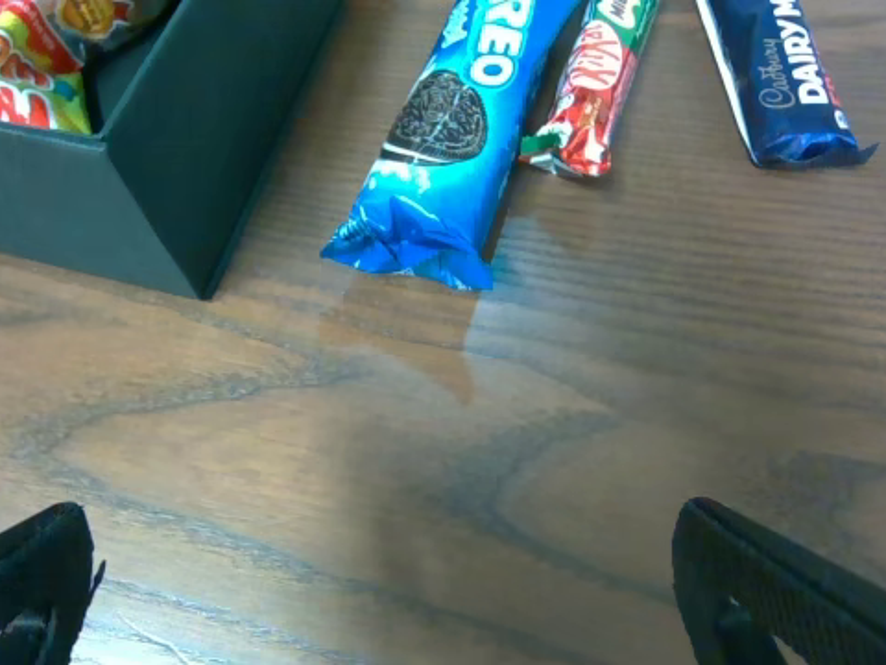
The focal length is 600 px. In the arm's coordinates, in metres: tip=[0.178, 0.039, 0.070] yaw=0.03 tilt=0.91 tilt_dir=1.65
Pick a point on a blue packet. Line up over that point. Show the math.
Blue packet: pixel (790, 117)
Going straight down, the gripper lands at: (390, 588)
Offset right in the picture ≈ 0.145 m
Offset up in the picture ≈ 0.153 m
Picture right, in the arm's axes = (cos(yaw), sin(yaw)) = (cos(0.03), sin(0.03)) = (1.000, 0.030)
Picture up, in the arm's axes = (-sin(yaw), cos(yaw)) = (-0.030, 1.000)
Move = offset right × picture right + offset up × picture up = 0.145 × (1.000, 0.030) + 0.153 × (-0.030, 1.000) = (0.140, 0.157) m
New position = tip + move = (0.178, 0.039) + (0.140, 0.157) = (0.318, 0.196) m
Length of the move = √(0.140² + 0.157²) = 0.210 m
Lined up already (within 0.02 m)? 0.210 ≥ 0.02, so no
